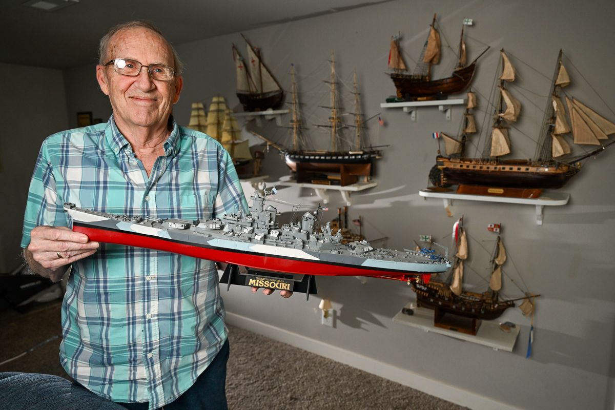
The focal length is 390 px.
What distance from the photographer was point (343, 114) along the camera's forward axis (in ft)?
11.4

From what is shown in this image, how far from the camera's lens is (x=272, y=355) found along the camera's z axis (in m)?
4.13

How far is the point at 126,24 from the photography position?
5.20 ft

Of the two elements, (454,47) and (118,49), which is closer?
(118,49)

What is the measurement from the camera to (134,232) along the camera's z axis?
5.22ft

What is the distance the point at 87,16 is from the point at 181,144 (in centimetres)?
224

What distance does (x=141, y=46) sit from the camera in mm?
1555

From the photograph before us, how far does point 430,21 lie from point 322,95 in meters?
1.08

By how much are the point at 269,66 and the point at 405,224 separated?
6.61ft

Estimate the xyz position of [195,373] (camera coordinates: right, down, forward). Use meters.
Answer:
(-0.50, 0.76, 1.74)

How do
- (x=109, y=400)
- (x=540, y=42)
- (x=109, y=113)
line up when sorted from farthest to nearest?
(x=109, y=113)
(x=540, y=42)
(x=109, y=400)

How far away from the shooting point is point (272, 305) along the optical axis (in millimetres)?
4379

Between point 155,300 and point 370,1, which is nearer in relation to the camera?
point 155,300

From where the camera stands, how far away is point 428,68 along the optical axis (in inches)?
118

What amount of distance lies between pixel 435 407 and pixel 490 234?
1597 mm

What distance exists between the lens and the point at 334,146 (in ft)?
11.5

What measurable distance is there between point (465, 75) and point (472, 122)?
0.34m

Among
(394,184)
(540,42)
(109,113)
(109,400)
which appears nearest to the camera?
(109,400)

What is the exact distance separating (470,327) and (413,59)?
2.13 metres

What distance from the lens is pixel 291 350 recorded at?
13.9 feet

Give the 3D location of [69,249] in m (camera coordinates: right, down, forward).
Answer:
(-0.84, 0.16, 1.37)

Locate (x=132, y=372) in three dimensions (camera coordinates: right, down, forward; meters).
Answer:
(-0.72, 0.69, 1.60)

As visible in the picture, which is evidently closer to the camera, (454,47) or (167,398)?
(167,398)
